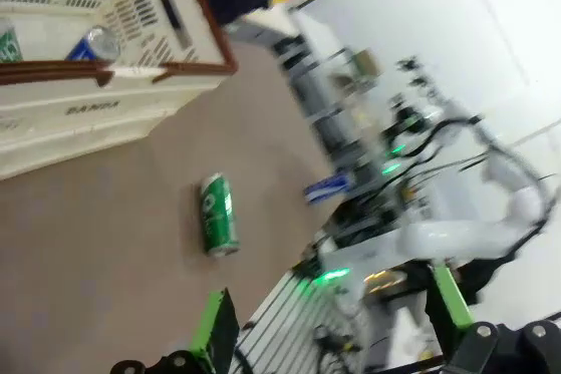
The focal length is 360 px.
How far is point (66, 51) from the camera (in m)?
0.452
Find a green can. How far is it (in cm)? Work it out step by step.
Location: (217, 213)
Edge pixels: (211, 176), (223, 256)
Size in pixels = √((223 − 211)² + (256 − 176)²) = 81 px
Real size ≈ 14.6 cm
Depth = focal length × real size / size in pixels = 360 × 14.6 / 81 = 64.9 cm
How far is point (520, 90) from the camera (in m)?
3.067
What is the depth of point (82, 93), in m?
0.265
